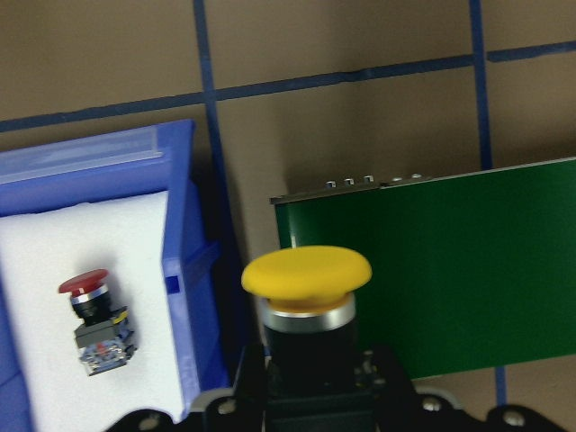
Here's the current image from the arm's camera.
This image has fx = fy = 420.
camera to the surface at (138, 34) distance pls approximately 36.4 cm
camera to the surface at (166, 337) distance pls approximately 36.3 cm
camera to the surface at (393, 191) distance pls approximately 31.3 cm
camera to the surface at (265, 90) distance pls approximately 37.1 cm
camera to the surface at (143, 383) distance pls approximately 36.8 cm
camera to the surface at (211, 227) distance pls approximately 38.3 cm
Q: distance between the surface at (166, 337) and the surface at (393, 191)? approximately 22.9 cm
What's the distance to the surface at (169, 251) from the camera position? approximately 25.0 cm
